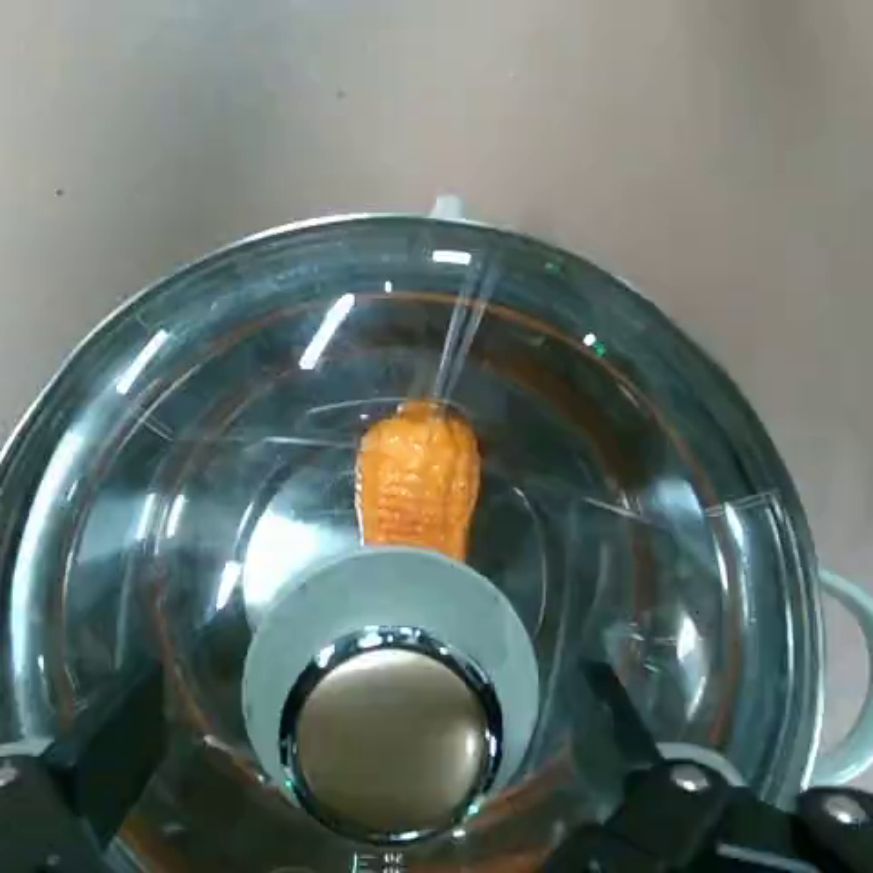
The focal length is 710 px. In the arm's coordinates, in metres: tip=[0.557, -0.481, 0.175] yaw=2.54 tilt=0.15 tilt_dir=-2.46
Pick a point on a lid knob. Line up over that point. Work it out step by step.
Lid knob: pixel (391, 713)
Where the gripper would land: (373, 675)
Error right in the picture ≈ 0.004 m
Error up in the picture ≈ 0.005 m (measured in the arm's xy plane; from this camera angle, the point appears below the landing spot)
Picture right, in the arm's axes = (cos(yaw), sin(yaw)) = (cos(2.54), sin(2.54)) = (-0.824, 0.566)
Picture up, in the arm's axes = (-sin(yaw), cos(yaw)) = (-0.566, -0.824)
Move = error right × picture right + error up × picture up = 0.004 × (-0.824, 0.566) + 0.005 × (-0.566, -0.824) = (-0.006, -0.002) m
Goal = tip + move = (0.557, -0.481) + (-0.006, -0.002) = (0.551, -0.483) m
Length of the move = √((-0.006)² + (-0.002)²) = 0.006 m
Lined up to begin with (within 0.02 m)? 0.006 < 0.02, so yes
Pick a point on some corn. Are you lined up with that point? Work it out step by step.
Corn: pixel (415, 477)
Where the gripper would land: (373, 675)
Error right in the picture ≈ 0.012 m
Error up in the picture ≈ 0.042 m
Picture right, in the arm's axes = (cos(yaw), sin(yaw)) = (cos(2.54), sin(2.54)) = (-0.824, 0.566)
Picture up, in the arm's axes = (-sin(yaw), cos(yaw)) = (-0.566, -0.824)
Move = error right × picture right + error up × picture up = 0.012 × (-0.824, 0.566) + 0.042 × (-0.566, -0.824) = (-0.034, -0.028) m
Goal = tip + move = (0.557, -0.481) + (-0.034, -0.028) = (0.523, -0.509) m
Length of the move = √((-0.034)² + (-0.028)²) = 0.044 m
Lined up (within 0.02 m)? 0.044 ≥ 0.02, so no
